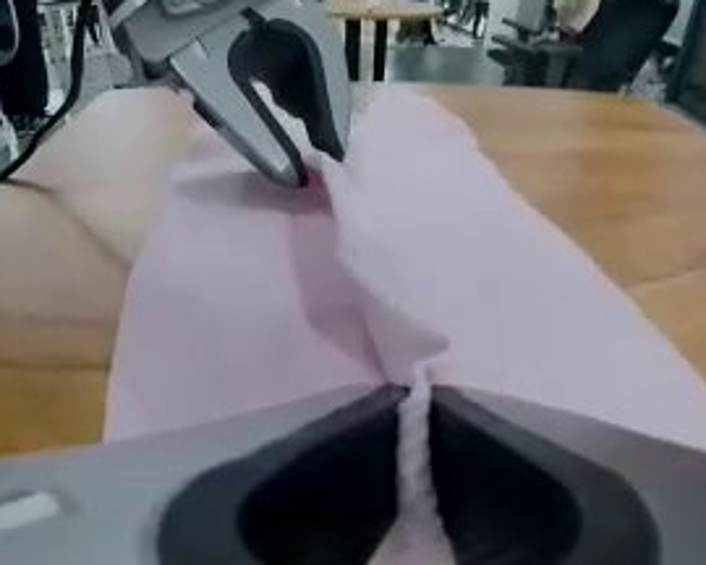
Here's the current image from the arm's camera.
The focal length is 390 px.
depth at the spot at pixel <584, 181>: 35.3 centimeters
distance to the spot at pixel <626, 247> minus distance to the spot at pixel <691, 296>: 4.5 centimeters
the spot at pixel <626, 247> / the spot at pixel <699, 79> distance: 438.3 centimeters
